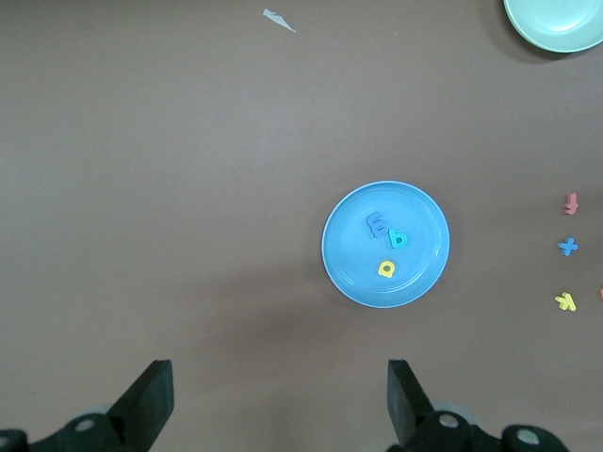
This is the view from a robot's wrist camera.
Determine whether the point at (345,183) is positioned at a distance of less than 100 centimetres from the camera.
Yes.

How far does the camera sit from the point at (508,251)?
About 59.0 centimetres.

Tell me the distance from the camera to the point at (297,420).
About 61.1 centimetres.

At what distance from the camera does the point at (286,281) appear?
About 58.0 centimetres.

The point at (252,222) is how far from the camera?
About 56.7 centimetres.

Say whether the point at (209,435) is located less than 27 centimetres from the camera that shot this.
No.

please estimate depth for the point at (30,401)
About 58.6 centimetres.

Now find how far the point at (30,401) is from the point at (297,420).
About 43.3 centimetres.

